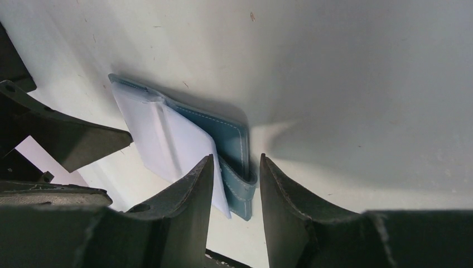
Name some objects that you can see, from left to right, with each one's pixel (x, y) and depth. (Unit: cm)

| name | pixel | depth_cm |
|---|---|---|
| white paper | [169, 145] | 20.5 |
| blue wallet | [230, 138] | 16.0 |

